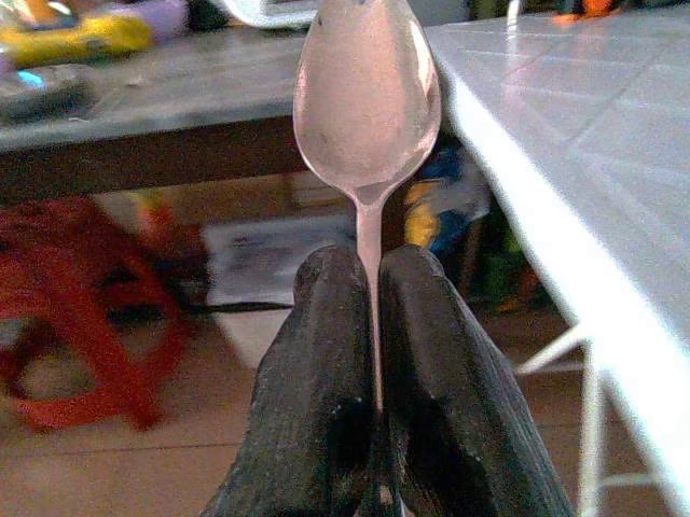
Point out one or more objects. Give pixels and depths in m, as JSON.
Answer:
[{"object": "metal spoon", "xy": [367, 108], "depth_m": 0.120}]

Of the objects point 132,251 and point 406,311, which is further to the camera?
point 132,251

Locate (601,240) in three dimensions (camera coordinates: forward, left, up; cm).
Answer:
(20.9, -12.3, 0.5)

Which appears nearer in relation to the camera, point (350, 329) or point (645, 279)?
point (350, 329)

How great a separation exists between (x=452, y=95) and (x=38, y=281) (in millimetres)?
816

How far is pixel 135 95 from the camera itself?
58.4 centimetres

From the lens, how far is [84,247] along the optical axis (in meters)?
0.855

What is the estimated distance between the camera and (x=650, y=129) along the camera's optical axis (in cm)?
29.8

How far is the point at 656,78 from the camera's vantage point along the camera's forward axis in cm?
38.3

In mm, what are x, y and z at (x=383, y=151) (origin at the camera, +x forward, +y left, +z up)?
(120, -11, 28)

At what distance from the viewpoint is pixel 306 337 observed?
0.067m

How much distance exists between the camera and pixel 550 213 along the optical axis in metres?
0.258

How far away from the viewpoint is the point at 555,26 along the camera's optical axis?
620 mm

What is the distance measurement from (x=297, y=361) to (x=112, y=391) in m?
1.046

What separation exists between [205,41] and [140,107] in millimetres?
432

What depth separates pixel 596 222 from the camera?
0.220 m

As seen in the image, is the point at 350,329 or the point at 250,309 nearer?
the point at 350,329
